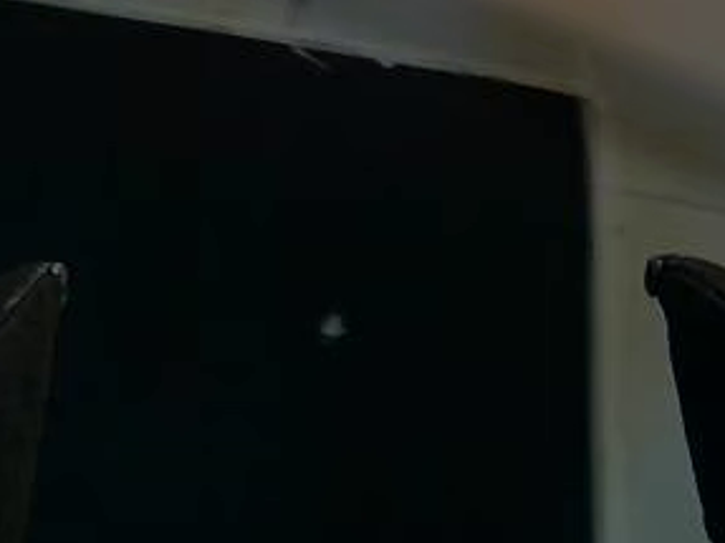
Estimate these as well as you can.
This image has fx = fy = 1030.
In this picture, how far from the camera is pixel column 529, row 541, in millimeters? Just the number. 836
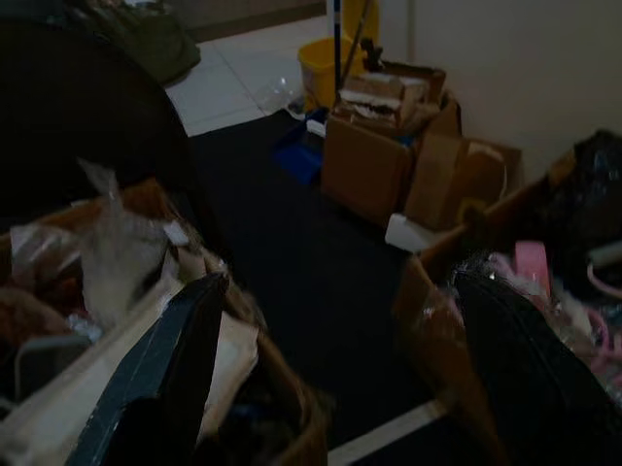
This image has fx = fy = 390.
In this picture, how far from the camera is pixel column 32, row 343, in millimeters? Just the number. 311
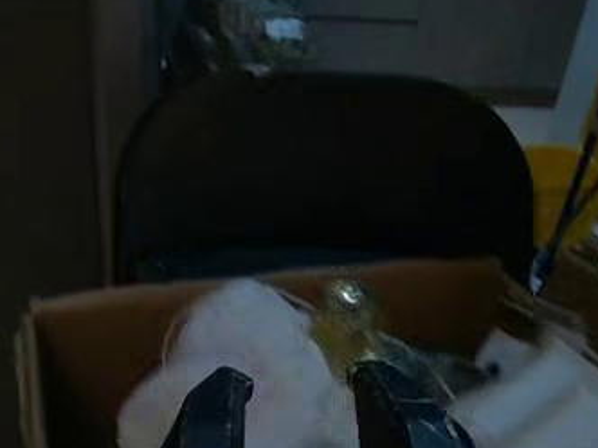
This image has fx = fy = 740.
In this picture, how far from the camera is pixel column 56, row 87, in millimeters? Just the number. 805
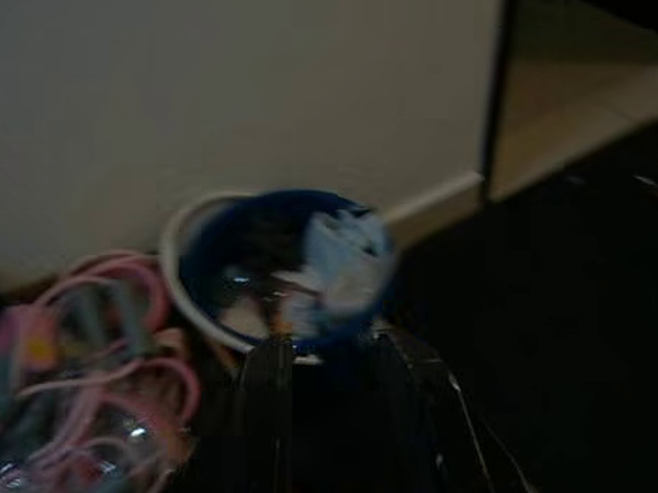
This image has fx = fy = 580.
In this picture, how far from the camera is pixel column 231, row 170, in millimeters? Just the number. 861
